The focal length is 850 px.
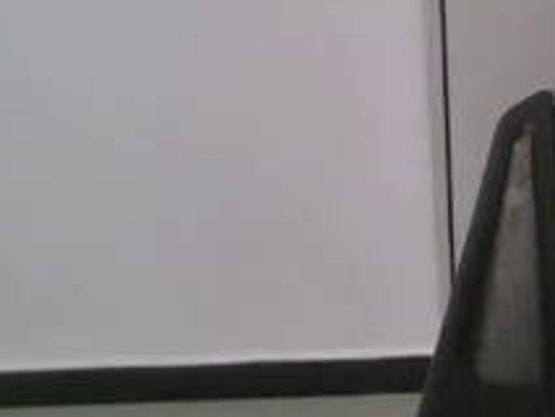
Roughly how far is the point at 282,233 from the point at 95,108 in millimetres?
222

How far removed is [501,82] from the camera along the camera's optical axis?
444 millimetres

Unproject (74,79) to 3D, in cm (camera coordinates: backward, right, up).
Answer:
(-81.6, -17.4, 11.6)

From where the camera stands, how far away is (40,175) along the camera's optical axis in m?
0.900

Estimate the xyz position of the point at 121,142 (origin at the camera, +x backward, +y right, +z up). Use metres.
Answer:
(-0.857, -0.140, 0.064)

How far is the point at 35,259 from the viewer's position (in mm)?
983

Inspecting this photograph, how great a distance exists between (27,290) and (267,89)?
1.280 feet

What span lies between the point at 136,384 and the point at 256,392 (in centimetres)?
13.9

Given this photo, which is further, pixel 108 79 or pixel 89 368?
pixel 89 368

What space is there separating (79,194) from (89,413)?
0.344 metres

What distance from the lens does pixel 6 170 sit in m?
0.900

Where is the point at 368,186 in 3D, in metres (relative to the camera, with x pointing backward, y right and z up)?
(-0.858, 0.092, 0.022)

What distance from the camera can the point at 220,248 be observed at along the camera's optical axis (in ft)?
3.089

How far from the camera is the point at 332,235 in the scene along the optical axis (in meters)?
0.912

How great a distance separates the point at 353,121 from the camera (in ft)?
2.644

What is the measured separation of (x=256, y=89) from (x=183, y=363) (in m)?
0.413

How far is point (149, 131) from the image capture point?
2.772 feet

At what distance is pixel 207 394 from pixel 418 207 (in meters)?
0.388

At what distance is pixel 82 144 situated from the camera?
865 mm
